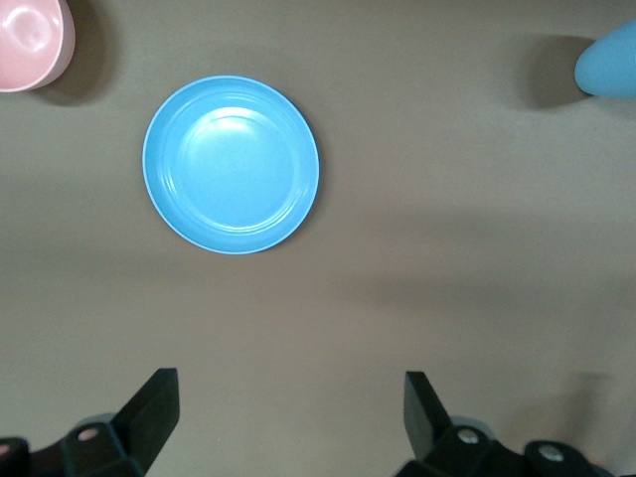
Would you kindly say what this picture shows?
A blue plate sits on a plain greyish-beige surface, with a pink bowl-like item and a rounded blue object partly visible at the edges and two black gripper fingers at the bottom.

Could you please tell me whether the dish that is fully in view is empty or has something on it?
It is empty.

check: width of the blue plate at x=231, y=164 < 5 inches?
No

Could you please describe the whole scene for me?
The view looks down on a smooth, greyish-beige surface with soft shadows and a blue plate left of centre. Part of a pink, bowl-like item shows in the top left corner, and the rounded end of a blue object shows at the upper right. Two black gripper fingers reach in from the bottom edge.

